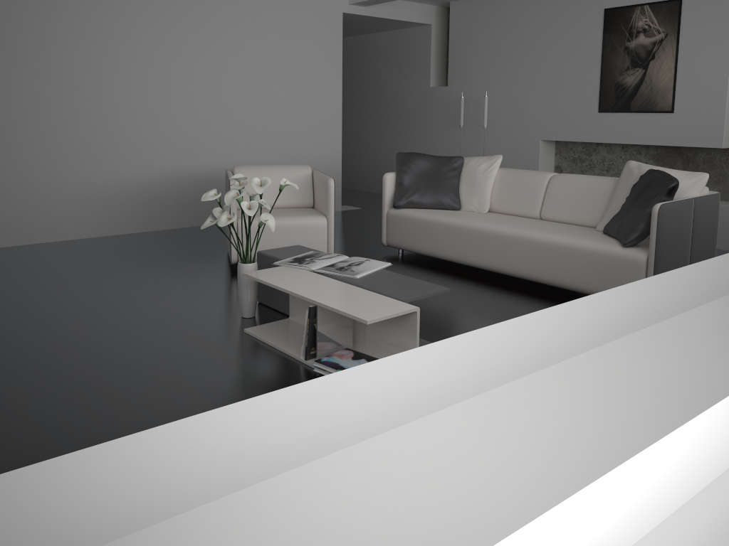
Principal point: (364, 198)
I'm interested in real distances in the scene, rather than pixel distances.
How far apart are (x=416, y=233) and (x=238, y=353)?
216cm

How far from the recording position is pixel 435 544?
11.4 inches

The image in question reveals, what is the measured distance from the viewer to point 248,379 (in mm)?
2666

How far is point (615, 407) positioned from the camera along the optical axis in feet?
1.41

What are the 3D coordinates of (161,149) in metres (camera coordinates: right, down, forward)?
(-1.92, -0.46, 5.95)

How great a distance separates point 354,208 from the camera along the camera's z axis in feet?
24.7

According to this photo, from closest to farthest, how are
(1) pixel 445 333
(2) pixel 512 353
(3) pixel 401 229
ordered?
1. (2) pixel 512 353
2. (1) pixel 445 333
3. (3) pixel 401 229

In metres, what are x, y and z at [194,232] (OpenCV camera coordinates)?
(-1.61, 0.33, 5.95)

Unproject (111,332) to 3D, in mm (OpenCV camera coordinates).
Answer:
(-1302, 693, 3226)

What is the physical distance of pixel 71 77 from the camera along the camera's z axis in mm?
5387

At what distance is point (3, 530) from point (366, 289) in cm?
260

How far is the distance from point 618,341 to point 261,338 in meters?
2.73

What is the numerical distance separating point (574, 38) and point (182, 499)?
6626 millimetres

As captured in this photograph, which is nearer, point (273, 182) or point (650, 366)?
point (650, 366)

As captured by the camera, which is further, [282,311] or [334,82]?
[334,82]

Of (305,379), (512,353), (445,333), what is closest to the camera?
(512,353)

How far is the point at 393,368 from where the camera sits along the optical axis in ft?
2.10

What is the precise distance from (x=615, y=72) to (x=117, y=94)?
467 cm

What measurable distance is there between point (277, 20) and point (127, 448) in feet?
21.2

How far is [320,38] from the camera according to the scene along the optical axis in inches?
272

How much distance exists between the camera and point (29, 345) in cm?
303

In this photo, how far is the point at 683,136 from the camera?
18.4ft

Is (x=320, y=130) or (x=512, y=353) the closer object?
(x=512, y=353)
